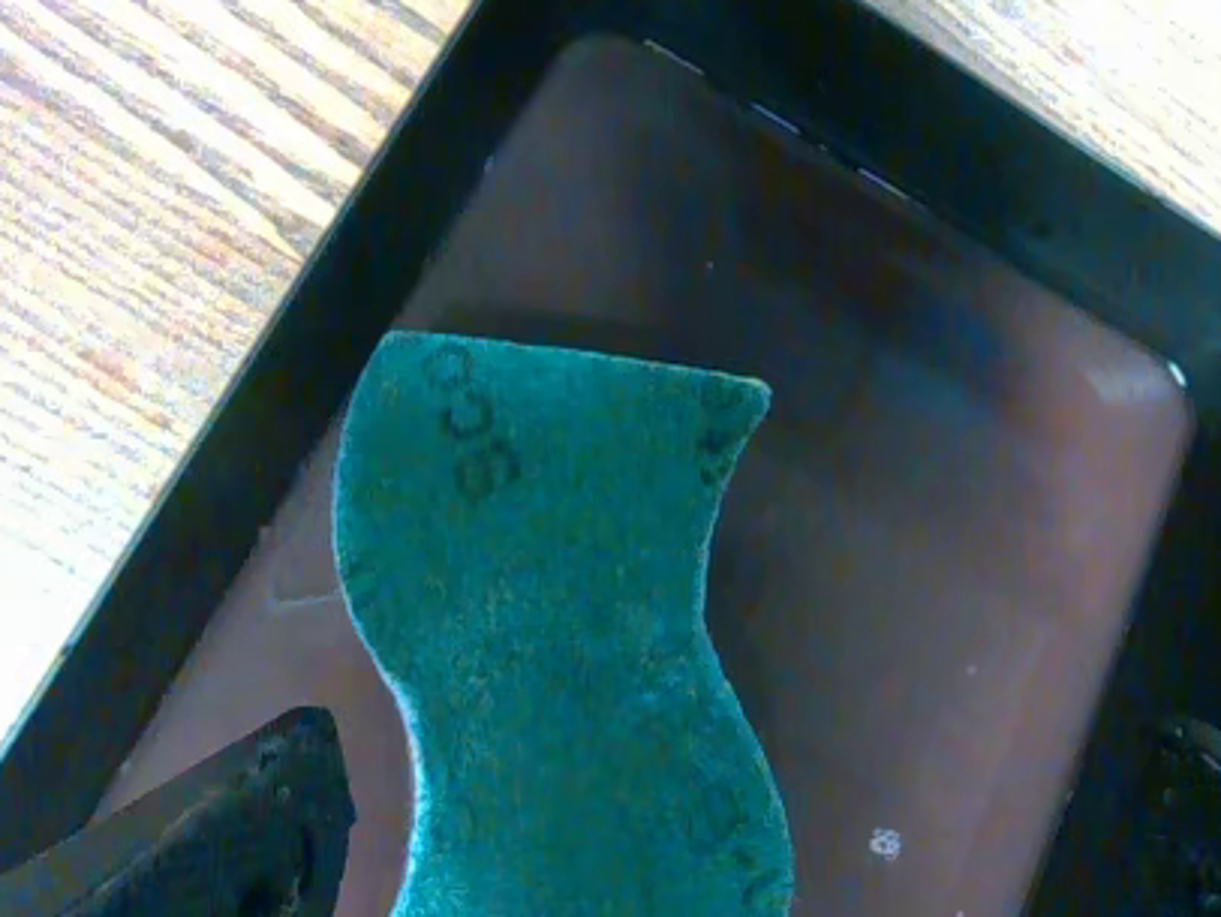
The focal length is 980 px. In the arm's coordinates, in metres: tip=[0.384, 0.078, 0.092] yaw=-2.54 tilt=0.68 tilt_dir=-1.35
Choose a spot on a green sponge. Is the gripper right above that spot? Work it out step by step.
Green sponge: at (563, 626)
Where the gripper would land: (611, 690)
Offset right in the image: about -0.008 m
Offset up in the image: about 0.011 m
Image right, in the arm's axes = (cos(yaw), sin(yaw)) = (cos(-2.54), sin(-2.54)) = (-0.824, -0.566)
Image up, in the arm's axes = (-sin(yaw), cos(yaw)) = (0.566, -0.824)
Move = offset right * image right + offset up * image up = -0.008 * (-0.824, -0.566) + 0.011 * (0.566, -0.824) = (0.013, -0.005) m
Goal = tip + move = (0.384, 0.078) + (0.013, -0.005) = (0.397, 0.073) m
Distance to move = sqrt(0.013^2 + (-0.005)^2) = 0.014 m
Lined up (within 0.02 m)? 0.014 < 0.02, so yes
